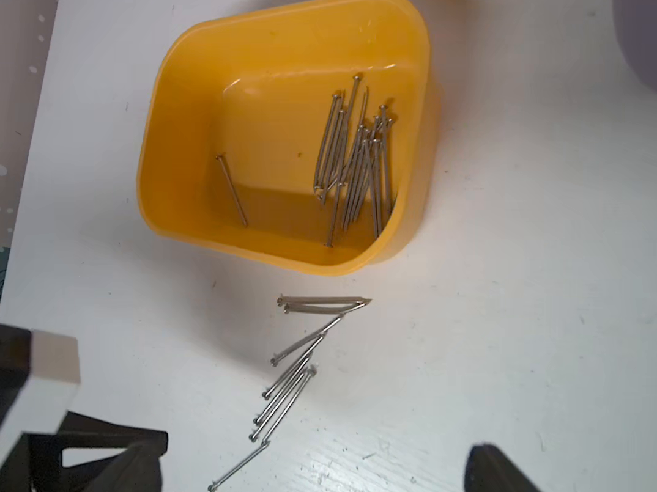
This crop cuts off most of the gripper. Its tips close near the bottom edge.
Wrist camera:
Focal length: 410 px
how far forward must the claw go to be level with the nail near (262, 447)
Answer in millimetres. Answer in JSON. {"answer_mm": 157}
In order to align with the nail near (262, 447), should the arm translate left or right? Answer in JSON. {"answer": "left"}
